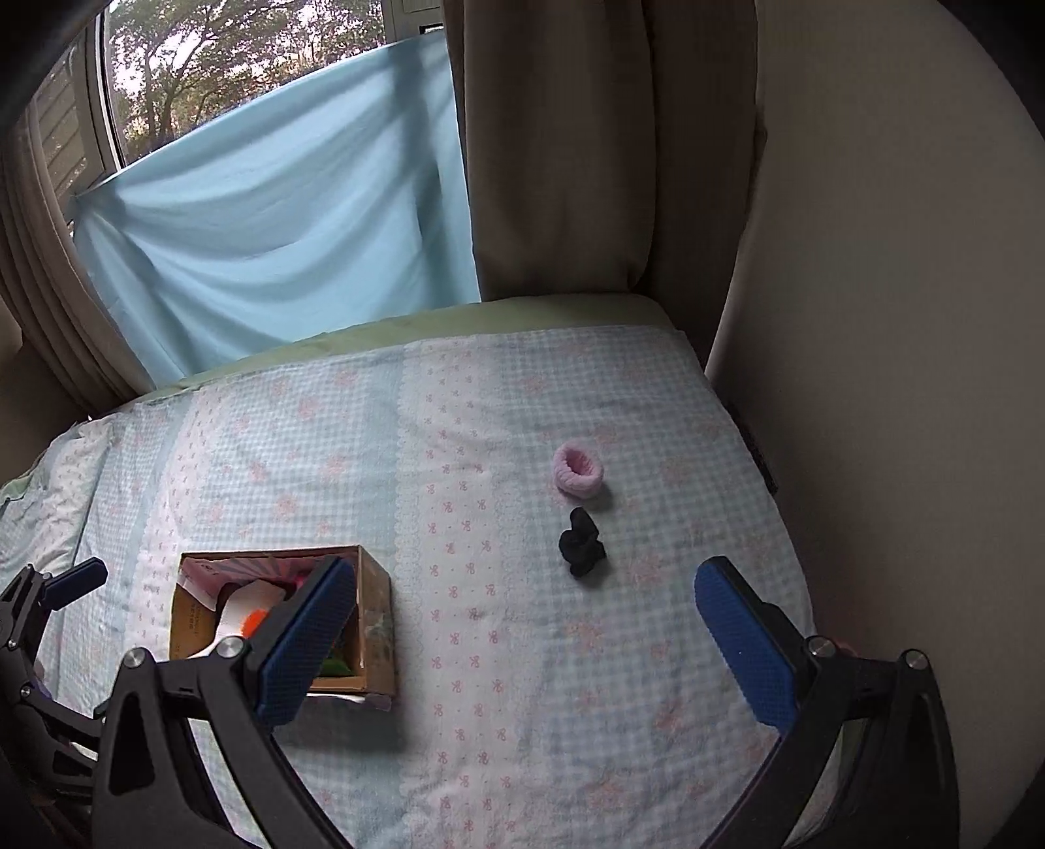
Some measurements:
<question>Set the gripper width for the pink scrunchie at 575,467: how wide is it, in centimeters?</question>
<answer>7.1 centimeters</answer>
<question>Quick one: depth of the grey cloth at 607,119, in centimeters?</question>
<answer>49.9 centimeters</answer>
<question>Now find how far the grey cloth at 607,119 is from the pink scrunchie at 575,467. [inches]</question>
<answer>23.2 inches</answer>
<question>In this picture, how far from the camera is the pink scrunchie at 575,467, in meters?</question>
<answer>0.541 meters</answer>
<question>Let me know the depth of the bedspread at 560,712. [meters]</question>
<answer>0.380 meters</answer>
